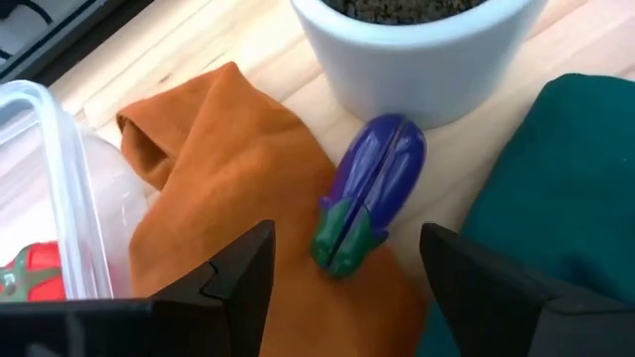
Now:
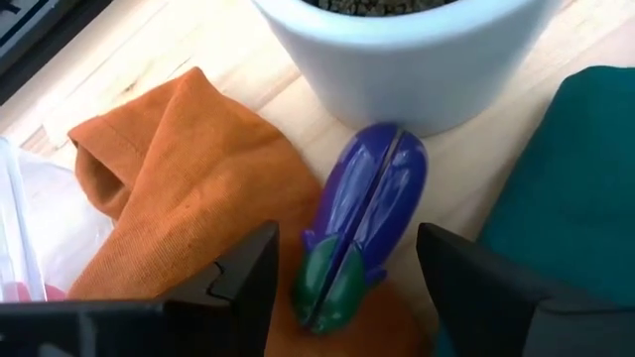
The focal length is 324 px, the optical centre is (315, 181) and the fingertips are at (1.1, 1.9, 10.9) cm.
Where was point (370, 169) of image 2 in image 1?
[377, 152]
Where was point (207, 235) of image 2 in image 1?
[241, 198]
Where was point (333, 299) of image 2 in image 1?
[345, 250]
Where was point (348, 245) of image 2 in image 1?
[358, 209]
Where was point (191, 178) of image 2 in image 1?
[229, 152]
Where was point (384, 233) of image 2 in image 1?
[388, 202]
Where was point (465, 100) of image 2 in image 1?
[460, 98]
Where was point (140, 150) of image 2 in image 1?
[182, 129]
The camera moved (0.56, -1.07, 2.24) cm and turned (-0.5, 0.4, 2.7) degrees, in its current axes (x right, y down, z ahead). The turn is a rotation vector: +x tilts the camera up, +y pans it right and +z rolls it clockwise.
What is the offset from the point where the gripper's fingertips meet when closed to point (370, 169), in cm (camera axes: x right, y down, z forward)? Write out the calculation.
In image 1: (377, 152)
Lens distortion: small
Corrected for the turn = (377, 152) rotated by (0.5, -0.4, -2.7) degrees = (373, 146)
Disparity in y = 146 − 169 = -23 px
Pixels from centre = 146 − 181 = -35 px
Depth = (focal length × move down − pixels from centre × move ahead) ÷ disparity = (324 × (-1.07) − (-35) × 2.24) ÷ (-23) = (-346.68 − (-78.4)) ÷ (-23) = -268.28 ÷ (-23) = 11.7 cm
Right of the camera = (x − centre x) × depth ÷ focal length = (370 − 315) × 11.7 ÷ 324 = 2.0 cm
Down from the camera = (y − centre y) × depth ÷ focal length = (169 − 181) × 11.7 ÷ 324 = -0.4 cm
From the fingertips = (right, down, depth) − fingertips = (2.0, -0.4, 11.7) − (1.1, 1.9, 10.9) = (0.9, -2.3, 0.8) cm
If I closed now, would that point be between the fingertips? no
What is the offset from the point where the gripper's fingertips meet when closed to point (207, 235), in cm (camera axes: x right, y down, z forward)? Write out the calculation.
In image 1: (241, 198)
Lens distortion: small
Corrected for the turn = (241, 198) rotated by (0.5, -0.4, -2.7) degrees = (239, 199)
Disparity in y = 199 − 235 = -36 px
Pixels from centre = 199 − 181 = 18 px
Depth = (focal length × move down − pixels from centre × move ahead) ÷ disparity = (324 × (-1.07) − 18 × 2.24) ÷ (-36) = (-346.68 − 40.32) ÷ (-36) = -387 ÷ (-36) = 10.8 cm
Right of the camera = (x − centre x) × depth ÷ focal length = (207 − 315) × 10.8 ÷ 324 = -3.6 cm
Down from the camera = (y − centre y) × depth ÷ focal length = (235 − 181) × 10.8 ÷ 324 = 1.8 cm
From the fingertips = (right, down, depth) − fingertips = (-3.6, 1.8, 10.8) − (1.1, 1.9, 10.9) = (-4.7, -0.1, -0.1) cm
If I closed now, would that point be between the fingertips? maybe
